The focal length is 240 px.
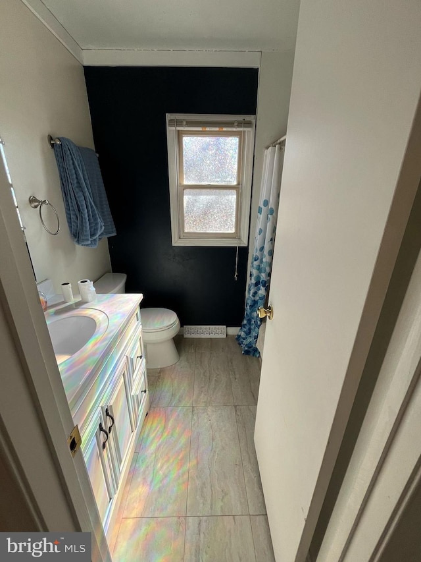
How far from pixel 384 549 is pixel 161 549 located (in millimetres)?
1037

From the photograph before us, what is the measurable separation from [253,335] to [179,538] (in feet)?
4.65

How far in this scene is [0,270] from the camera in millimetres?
350

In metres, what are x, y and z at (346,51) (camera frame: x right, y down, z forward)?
(0.28, -0.47, 0.50)

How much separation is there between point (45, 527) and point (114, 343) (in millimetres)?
629

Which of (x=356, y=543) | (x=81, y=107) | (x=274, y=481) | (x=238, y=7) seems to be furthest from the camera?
(x=81, y=107)

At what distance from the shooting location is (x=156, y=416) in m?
1.67

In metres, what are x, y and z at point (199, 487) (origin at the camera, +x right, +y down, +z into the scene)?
(-0.06, 1.09, 1.28)

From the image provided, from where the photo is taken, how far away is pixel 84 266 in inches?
71.8

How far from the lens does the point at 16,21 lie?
1.15 m

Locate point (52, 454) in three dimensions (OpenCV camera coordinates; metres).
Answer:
(-0.31, 0.34, 0.48)

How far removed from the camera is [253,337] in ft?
7.31

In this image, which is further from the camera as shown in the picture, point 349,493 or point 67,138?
point 67,138

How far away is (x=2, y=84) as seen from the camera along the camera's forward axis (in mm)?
1091

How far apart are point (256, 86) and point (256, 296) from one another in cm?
162

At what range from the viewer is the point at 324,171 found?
59cm

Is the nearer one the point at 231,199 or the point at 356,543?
the point at 356,543

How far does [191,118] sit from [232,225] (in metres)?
0.90

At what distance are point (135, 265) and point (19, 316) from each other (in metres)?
1.96

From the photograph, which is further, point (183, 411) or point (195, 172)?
point (195, 172)

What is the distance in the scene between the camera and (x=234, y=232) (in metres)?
2.23

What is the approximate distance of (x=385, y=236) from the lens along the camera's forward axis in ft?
1.33

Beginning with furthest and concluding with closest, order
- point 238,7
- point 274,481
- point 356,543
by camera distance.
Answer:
1. point 238,7
2. point 274,481
3. point 356,543
